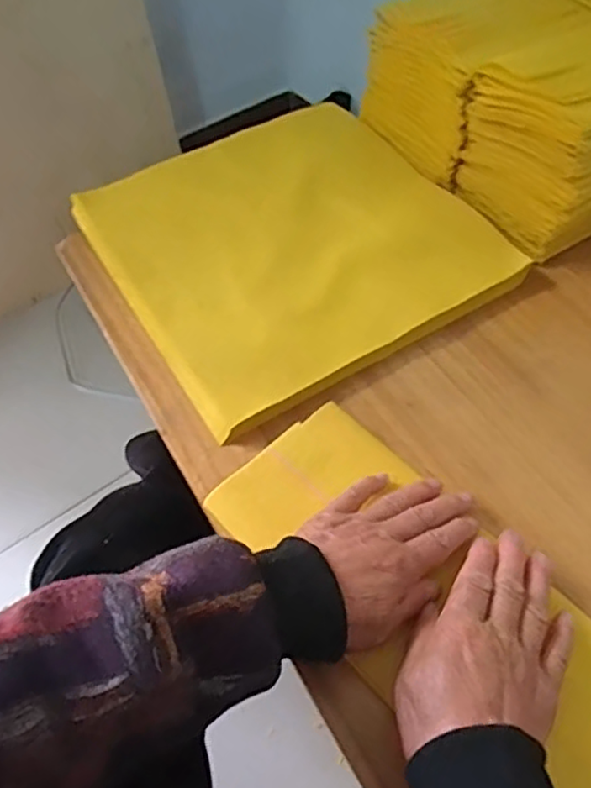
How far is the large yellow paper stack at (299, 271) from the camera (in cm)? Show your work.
Edge pixels: (178, 383), (485, 218)
Physical size ≈ 32.0 cm
Apparent size = √((485 - 178)² + (383 - 218)²) = 349 px
Focal length ≈ 640 px
Distance = focal length · physical size / apparent size = 640 · 32.0 / 349 = 58.7 cm
